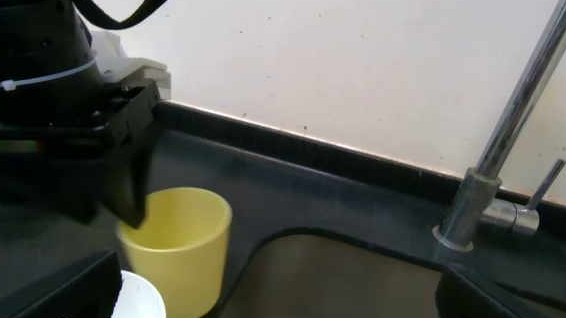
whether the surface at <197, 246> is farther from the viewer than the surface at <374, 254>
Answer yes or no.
no

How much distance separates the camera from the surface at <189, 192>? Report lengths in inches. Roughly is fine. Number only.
11

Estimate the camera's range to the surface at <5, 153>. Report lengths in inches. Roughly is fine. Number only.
7

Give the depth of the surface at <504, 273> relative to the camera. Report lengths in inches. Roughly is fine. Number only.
15

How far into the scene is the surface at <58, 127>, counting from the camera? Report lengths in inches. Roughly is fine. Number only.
6

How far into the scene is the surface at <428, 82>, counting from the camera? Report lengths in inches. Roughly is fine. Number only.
17

